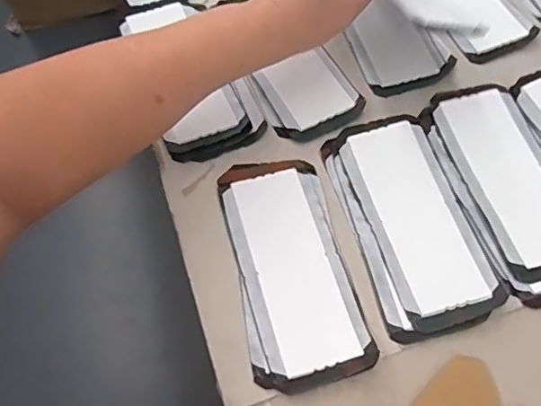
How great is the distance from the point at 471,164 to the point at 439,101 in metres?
0.06

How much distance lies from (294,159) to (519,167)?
0.582ft

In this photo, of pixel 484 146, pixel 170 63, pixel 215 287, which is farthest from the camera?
pixel 484 146

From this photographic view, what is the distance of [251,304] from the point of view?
35.5 centimetres

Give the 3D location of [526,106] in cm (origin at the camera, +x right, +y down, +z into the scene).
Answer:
(21.1, -8.0, 42.6)

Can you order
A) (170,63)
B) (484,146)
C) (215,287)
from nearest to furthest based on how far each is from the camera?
1. (170,63)
2. (215,287)
3. (484,146)

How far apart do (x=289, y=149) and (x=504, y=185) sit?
16.9 centimetres

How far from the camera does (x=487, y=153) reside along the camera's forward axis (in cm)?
41.2

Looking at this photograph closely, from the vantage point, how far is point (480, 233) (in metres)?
0.38

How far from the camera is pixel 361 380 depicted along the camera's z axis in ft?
1.11

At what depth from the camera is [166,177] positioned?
41.1 centimetres

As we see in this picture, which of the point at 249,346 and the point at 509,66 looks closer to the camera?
the point at 249,346

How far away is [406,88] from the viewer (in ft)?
1.46

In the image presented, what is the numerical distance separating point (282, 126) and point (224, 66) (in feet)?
0.31

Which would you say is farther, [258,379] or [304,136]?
[304,136]

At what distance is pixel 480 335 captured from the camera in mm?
347

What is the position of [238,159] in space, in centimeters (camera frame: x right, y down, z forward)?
(-2.5, -3.5, 40.9)

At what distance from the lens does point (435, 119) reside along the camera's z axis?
422 mm

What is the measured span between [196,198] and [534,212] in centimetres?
25.5

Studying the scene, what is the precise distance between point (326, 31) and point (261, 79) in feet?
0.26

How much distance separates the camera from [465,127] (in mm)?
419

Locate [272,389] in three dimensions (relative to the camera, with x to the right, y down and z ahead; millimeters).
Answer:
(1, 121, 334)
